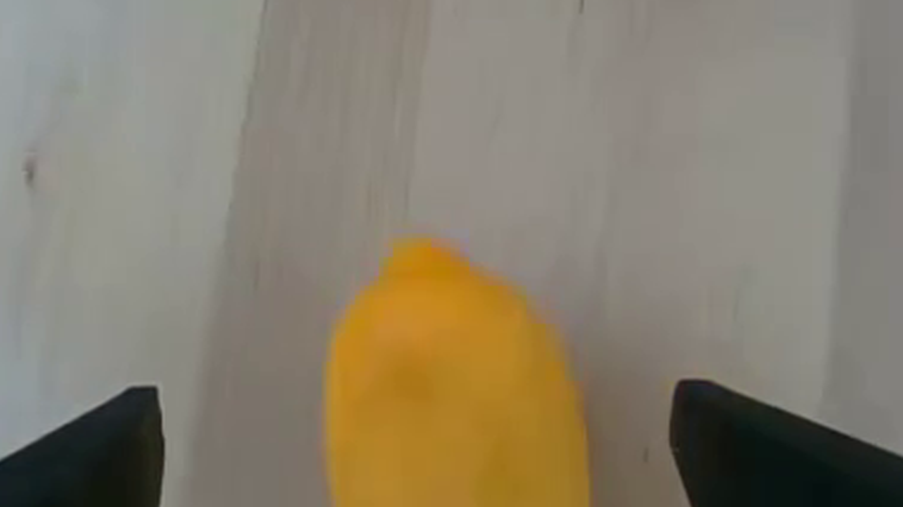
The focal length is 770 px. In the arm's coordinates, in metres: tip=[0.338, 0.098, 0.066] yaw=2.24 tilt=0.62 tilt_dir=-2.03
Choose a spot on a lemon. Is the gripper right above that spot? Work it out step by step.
Lemon: at (456, 451)
Spot straight below the gripper: (455, 431)
Error right in the picture ≈ 0.000 m
Error up in the picture ≈ -0.003 m
Picture right, in the arm's axes = (cos(yaw), sin(yaw)) = (cos(2.24), sin(2.24)) = (-0.620, 0.784)
Picture up, in the arm's axes = (-sin(yaw), cos(yaw)) = (-0.784, -0.620)
Move = error right × picture right + error up × picture up = 0.000 × (-0.620, 0.784) + (-0.003) × (-0.784, -0.620) = (0.002, 0.002) m
Goal = tip + move = (0.338, 0.098) + (0.002, 0.002) = (0.340, 0.100) m
Distance to move = √(0.002² + 0.002²) = 0.003 m
Lined up (within 0.02 m)? 0.003 < 0.02, so yes
